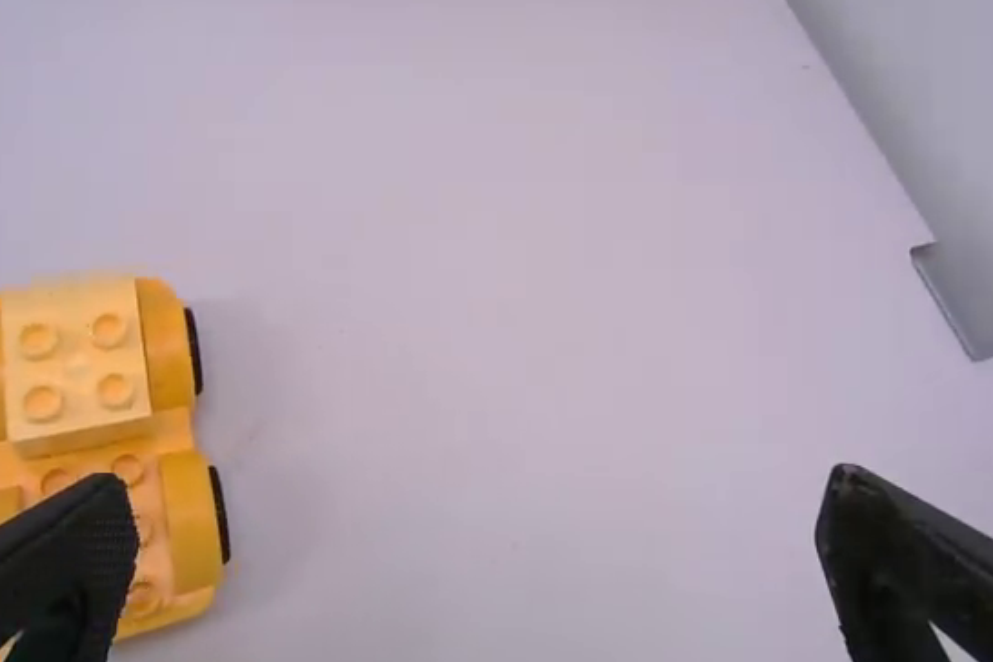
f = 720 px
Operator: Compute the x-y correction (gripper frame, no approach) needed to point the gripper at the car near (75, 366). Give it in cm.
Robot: 9.9 centimetres to the left; 3.1 centimetres down
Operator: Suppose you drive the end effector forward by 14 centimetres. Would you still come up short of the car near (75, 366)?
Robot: No
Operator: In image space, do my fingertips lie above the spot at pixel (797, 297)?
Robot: No
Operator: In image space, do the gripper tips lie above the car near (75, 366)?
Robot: No
